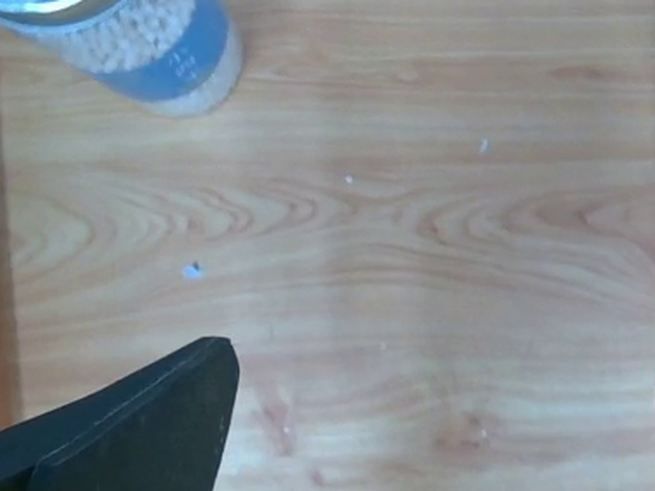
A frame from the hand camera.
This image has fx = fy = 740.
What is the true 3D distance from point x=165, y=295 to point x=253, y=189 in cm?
6.3
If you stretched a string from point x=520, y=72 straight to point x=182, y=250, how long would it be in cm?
17.7
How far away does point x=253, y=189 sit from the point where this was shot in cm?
35.0
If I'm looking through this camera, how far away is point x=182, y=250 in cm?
35.2
